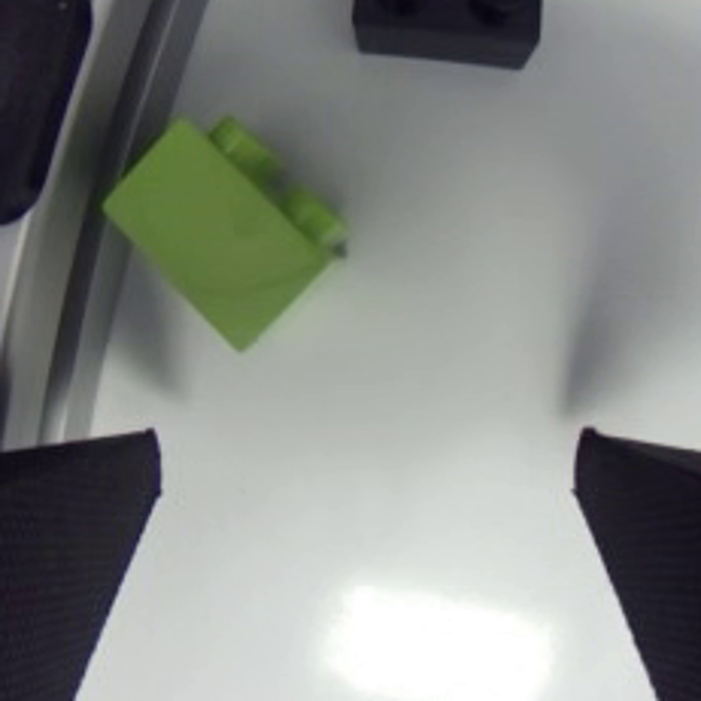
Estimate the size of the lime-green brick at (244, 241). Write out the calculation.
Real size ≈ 3.1 cm
Edge pixels: (152, 149), (296, 293)
Size in the image = √((296 − 152)² + (293 − 149)²) = 204 px
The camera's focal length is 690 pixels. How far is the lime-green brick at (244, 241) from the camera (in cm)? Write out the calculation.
Distance from the camera = focal length × real size / size in the image = 690 × 3.1 / 204 = 10.5 cm
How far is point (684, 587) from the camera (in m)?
0.071
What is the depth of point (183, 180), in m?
0.099
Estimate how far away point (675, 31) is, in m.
0.125
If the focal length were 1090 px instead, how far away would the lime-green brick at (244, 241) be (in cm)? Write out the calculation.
Distance from the camera = focal length × real size / size in the image = 1090 × 3.1 / 204 = 16.6 cm
